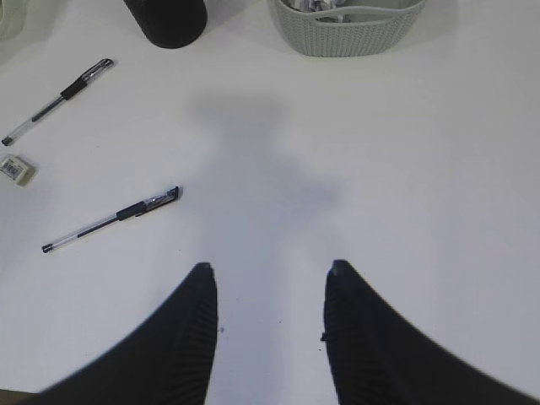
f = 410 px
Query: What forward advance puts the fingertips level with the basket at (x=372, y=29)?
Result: 31.9 cm from the fingertips.
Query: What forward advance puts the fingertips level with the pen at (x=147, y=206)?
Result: 28.6 cm from the fingertips.
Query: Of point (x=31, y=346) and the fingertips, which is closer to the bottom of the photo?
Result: Point (x=31, y=346) is closer to the bottom edge than the fingertips.
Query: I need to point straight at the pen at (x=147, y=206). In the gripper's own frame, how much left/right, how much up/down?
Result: To line the gripper up with the pen at (x=147, y=206) in its own frame, it should move 11.9 cm to the left and 12.3 cm down.
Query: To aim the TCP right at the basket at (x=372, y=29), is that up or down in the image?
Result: Shift up, then it points at the basket at (x=372, y=29).
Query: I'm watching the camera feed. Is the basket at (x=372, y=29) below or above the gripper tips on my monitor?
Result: In the image, the basket at (x=372, y=29) is above the gripper tips.
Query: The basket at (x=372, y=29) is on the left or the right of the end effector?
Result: I'd say right.
